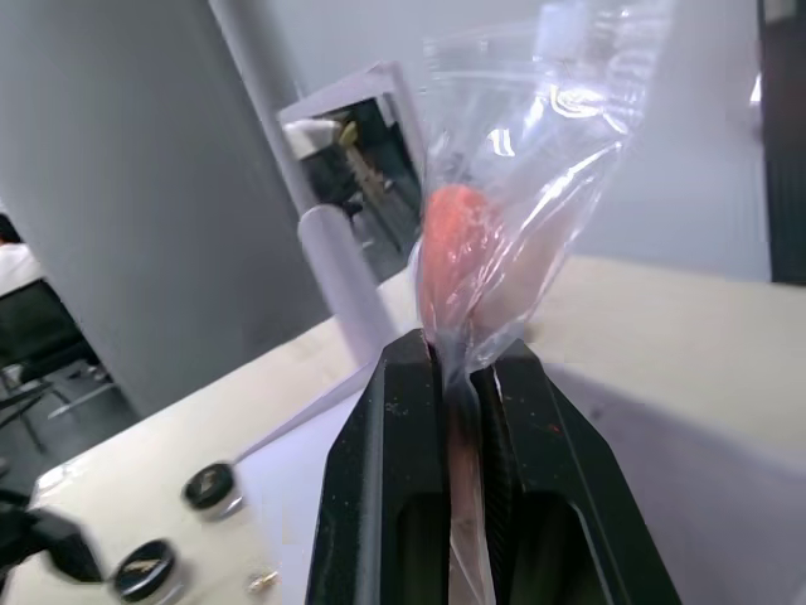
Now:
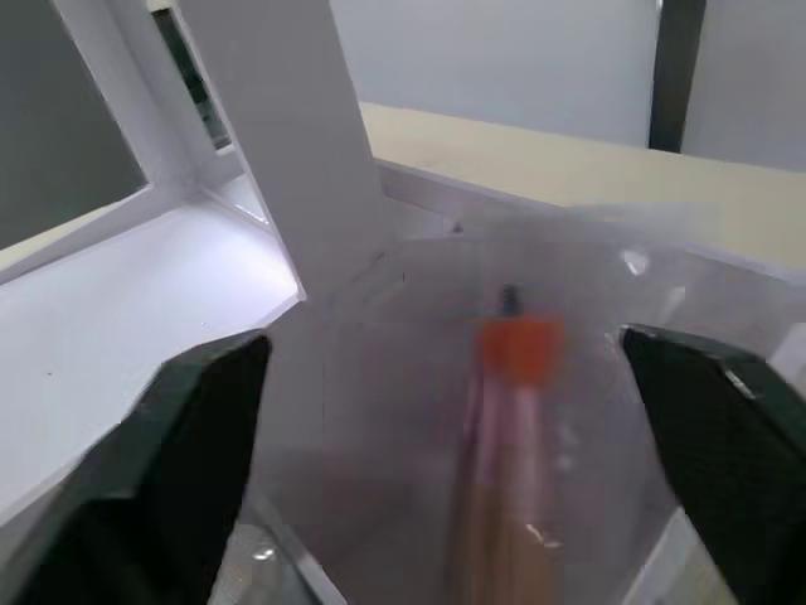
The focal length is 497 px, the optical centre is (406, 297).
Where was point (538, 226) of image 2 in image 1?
[660, 420]
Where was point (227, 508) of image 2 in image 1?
on the gripper
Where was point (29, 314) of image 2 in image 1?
[299, 470]
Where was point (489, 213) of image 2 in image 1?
[622, 406]
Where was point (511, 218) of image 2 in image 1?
[639, 412]
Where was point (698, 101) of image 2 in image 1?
out of view
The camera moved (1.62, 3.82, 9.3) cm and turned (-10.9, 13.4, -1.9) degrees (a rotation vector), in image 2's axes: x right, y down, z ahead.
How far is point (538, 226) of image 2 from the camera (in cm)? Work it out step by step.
Same point in image 1: (660, 420)
Lens distortion: small
Without the rotation = (660, 420) rotated by (10.9, -13.4, 1.9) degrees = (520, 322)
Shift in y = 322 − 226 = 96 px
Pixels from centre = 322 − 297 = 25 px
Depth = (focal length × move down − pixels from centre × move ahead) ÷ shift = (497 × 3.82 − 25 × 9.3) ÷ 96 = (1898.54 − 232.5) ÷ 96 = 1666.04 ÷ 96 = 17.4 cm
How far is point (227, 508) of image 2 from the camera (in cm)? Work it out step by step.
Same point in image 1: it moves with the camera, so can't triangulate
Depth by eye ≈ 7.5 cm
